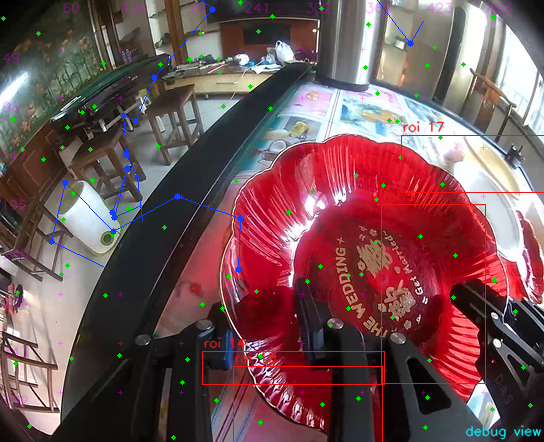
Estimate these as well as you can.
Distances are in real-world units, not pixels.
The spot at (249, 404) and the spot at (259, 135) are 26 centimetres apart.
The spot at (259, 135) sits 24 centimetres from the camera.
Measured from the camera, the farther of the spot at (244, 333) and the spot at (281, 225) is the spot at (281, 225).
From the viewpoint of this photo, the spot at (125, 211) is 114 centimetres away.
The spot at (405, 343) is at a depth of 6 centimetres.
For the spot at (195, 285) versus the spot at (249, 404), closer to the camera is the spot at (249, 404).
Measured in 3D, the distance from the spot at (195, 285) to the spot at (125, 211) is 135 centimetres.
